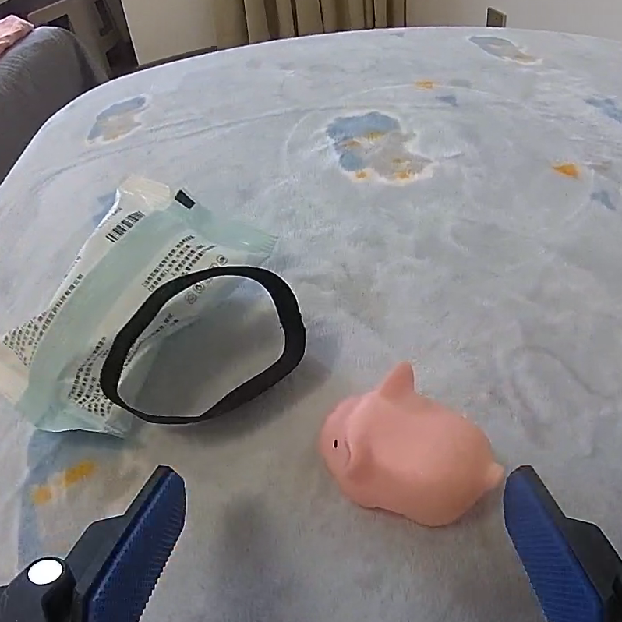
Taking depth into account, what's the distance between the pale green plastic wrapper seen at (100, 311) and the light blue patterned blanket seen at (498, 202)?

18.0 centimetres

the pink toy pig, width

3.7 centimetres

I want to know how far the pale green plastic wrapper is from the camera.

14.3 centimetres

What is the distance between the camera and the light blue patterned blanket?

21.4 centimetres

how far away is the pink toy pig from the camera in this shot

11.6 centimetres

